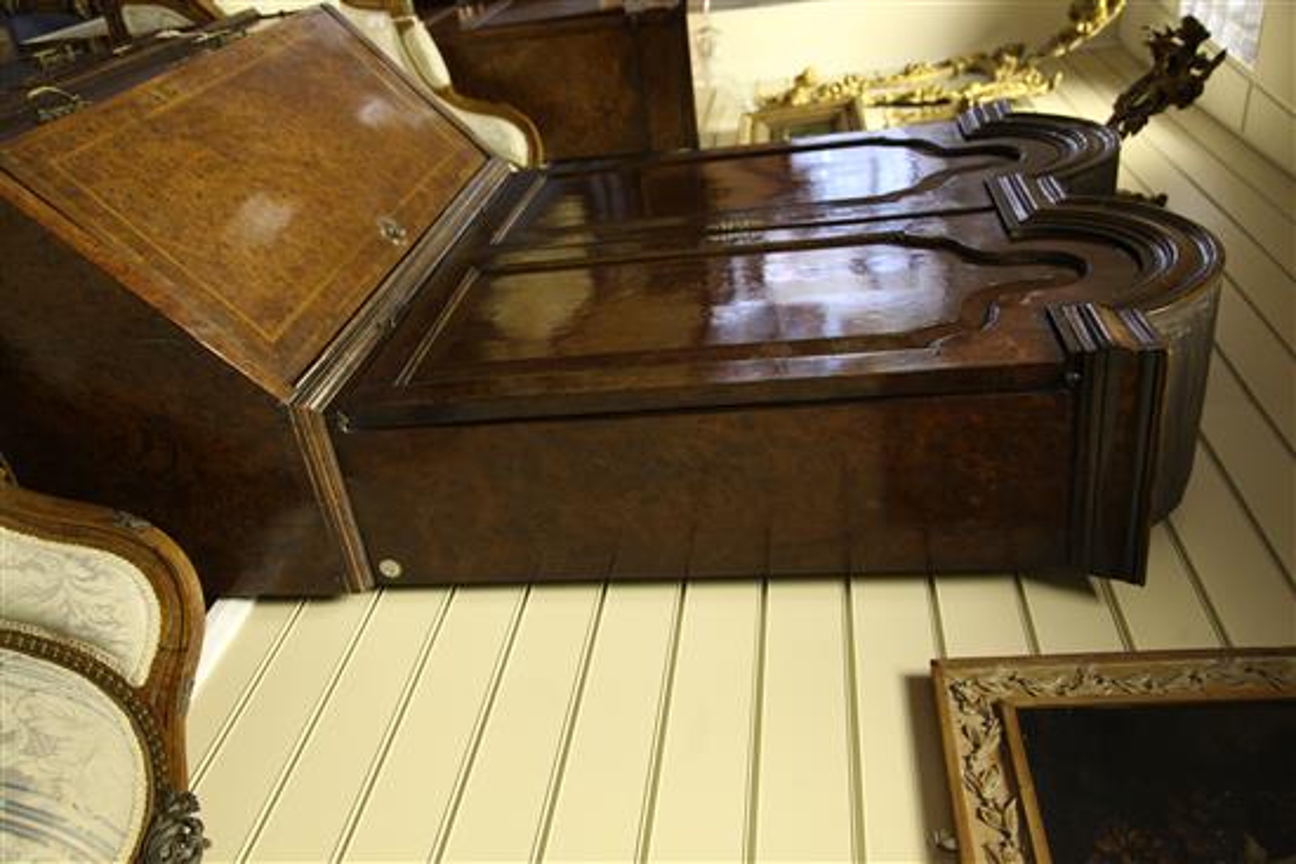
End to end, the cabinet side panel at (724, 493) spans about 0.92m.
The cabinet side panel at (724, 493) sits 1.93m from the camera.
